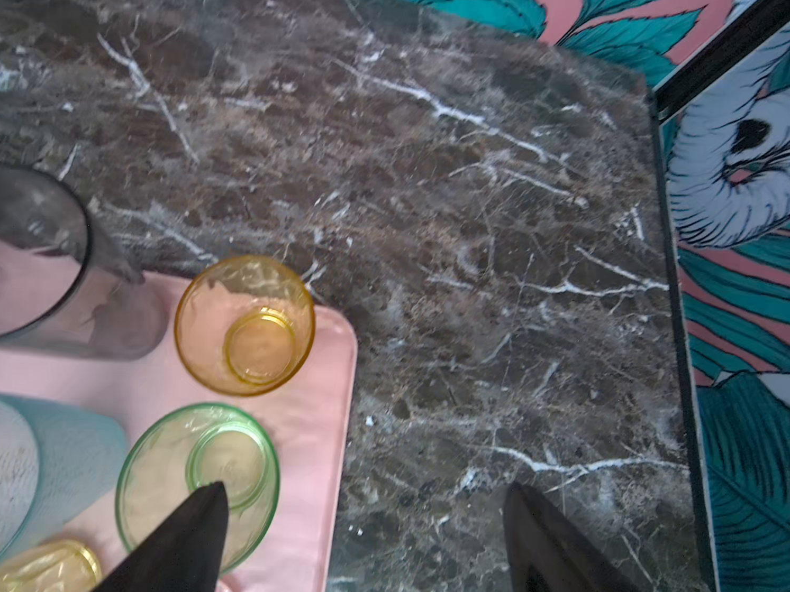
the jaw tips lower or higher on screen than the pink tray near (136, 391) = lower
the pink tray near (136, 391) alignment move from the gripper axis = left 18 cm, down 10 cm
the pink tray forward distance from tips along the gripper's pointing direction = 16 cm
